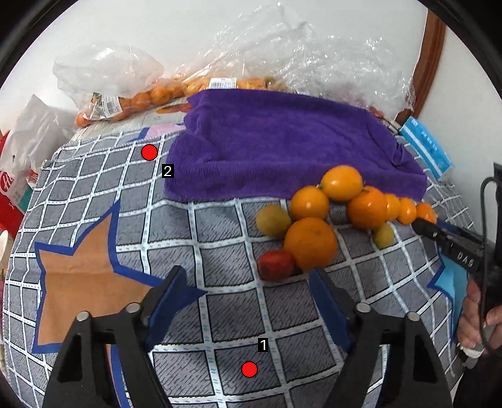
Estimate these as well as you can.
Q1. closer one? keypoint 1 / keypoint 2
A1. Keypoint 1

